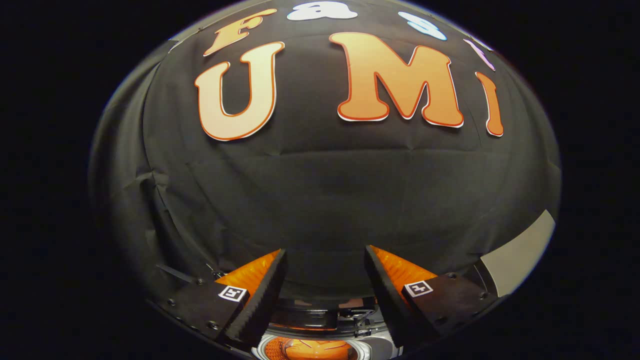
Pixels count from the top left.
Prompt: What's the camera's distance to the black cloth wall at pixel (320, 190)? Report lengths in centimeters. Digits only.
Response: 48.5

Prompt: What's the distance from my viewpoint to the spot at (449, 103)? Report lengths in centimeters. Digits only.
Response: 31.6

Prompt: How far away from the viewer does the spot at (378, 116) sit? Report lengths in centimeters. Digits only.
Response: 36.7

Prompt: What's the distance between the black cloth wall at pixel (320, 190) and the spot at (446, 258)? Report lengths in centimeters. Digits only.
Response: 83.4

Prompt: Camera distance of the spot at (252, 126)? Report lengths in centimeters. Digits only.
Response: 40.1

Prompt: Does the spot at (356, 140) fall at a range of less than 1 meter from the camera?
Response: yes

